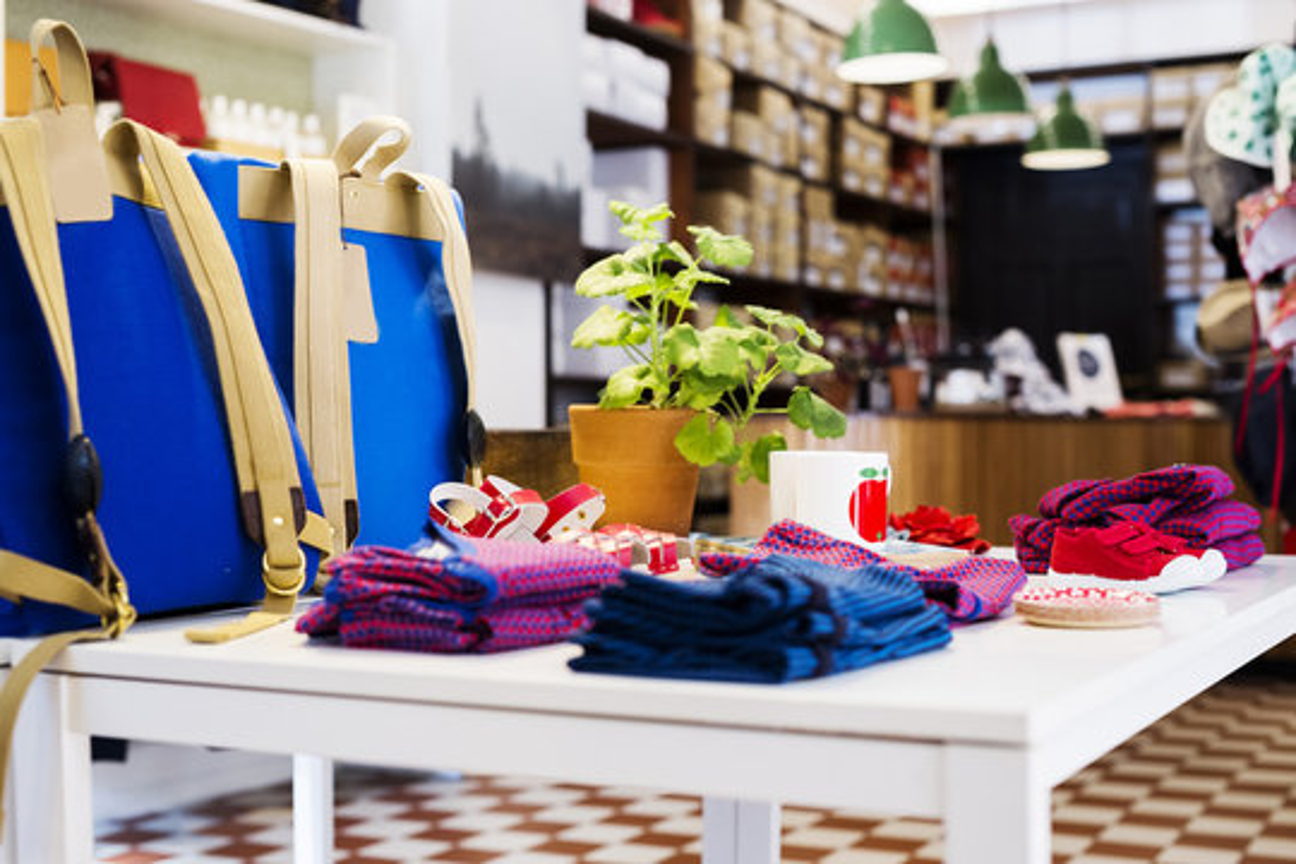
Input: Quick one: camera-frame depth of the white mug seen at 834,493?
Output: 2.16 m.
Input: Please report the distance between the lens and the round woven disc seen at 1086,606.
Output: 1.80 m.
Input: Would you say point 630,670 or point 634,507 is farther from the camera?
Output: Point 634,507.
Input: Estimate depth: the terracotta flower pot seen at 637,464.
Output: 2.29 m.
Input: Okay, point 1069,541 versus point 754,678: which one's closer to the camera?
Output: Point 754,678.
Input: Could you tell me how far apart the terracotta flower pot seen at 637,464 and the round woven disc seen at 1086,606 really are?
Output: 0.60 m.
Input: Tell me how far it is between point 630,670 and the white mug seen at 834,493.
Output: 0.61 m.
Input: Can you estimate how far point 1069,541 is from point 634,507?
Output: 0.43 m.
